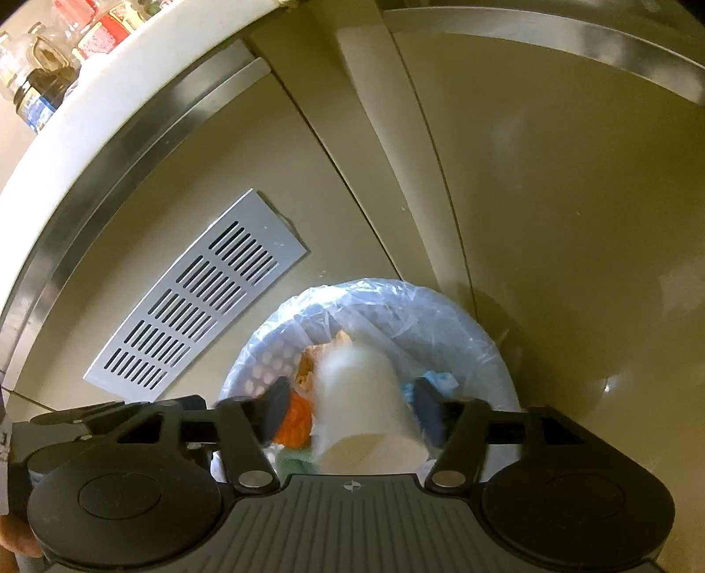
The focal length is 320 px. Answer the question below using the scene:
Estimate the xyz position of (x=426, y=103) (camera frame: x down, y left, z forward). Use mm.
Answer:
(-112, -43, 157)

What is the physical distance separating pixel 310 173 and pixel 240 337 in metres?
0.163

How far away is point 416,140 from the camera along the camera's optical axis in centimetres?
20.3

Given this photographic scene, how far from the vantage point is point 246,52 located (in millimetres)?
151

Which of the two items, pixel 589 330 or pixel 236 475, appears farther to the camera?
pixel 589 330

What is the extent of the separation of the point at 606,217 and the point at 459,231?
156mm

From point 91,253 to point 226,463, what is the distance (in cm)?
20.1

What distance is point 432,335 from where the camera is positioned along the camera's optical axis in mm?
241

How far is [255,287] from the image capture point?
275mm

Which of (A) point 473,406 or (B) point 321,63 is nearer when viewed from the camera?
(A) point 473,406

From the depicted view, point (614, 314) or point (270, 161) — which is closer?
point (614, 314)

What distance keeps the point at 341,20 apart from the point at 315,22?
3.0 cm

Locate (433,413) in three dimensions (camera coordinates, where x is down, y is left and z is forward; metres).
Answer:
(0.035, -0.027, 0.101)

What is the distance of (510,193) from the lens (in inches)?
6.19

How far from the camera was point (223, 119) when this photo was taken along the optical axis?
17.6cm

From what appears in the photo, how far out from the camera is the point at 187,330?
0.858ft

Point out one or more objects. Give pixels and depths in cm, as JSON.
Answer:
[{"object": "plastic-lined bin", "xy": [463, 326], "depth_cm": 21.3}, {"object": "blurred white paper cone", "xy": [361, 397], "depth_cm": 12.3}]

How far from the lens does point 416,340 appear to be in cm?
25.9
